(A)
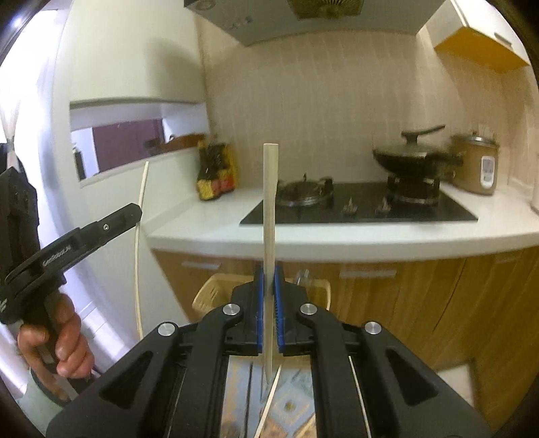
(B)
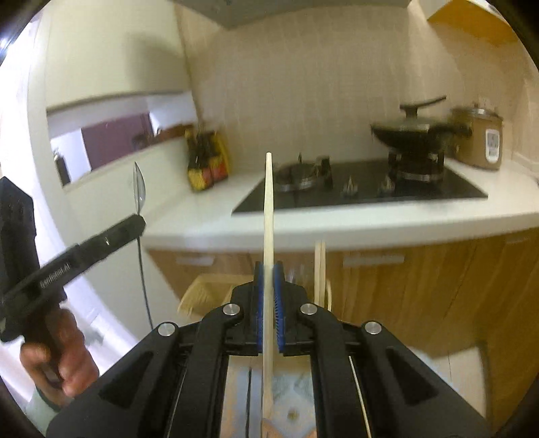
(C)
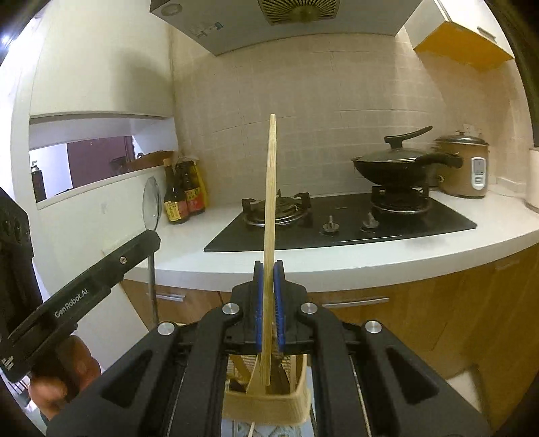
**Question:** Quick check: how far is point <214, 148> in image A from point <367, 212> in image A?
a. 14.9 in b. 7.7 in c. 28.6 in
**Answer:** c

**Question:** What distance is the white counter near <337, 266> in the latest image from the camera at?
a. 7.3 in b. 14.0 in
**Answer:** b

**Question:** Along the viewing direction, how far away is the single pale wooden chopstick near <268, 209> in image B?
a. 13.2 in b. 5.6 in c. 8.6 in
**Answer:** b

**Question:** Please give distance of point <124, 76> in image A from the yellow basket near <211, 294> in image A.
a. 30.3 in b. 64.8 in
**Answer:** a

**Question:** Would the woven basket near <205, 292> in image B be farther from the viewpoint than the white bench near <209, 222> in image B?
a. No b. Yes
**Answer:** a

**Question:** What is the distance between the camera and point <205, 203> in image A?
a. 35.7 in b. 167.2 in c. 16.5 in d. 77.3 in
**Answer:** a

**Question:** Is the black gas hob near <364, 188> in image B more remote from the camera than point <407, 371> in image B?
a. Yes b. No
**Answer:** a

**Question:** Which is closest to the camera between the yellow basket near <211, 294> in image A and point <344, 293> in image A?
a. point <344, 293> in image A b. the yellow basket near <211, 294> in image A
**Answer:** b

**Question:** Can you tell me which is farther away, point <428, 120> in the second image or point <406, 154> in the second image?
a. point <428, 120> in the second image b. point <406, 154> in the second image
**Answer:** b

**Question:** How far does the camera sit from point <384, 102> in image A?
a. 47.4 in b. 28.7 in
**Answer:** b

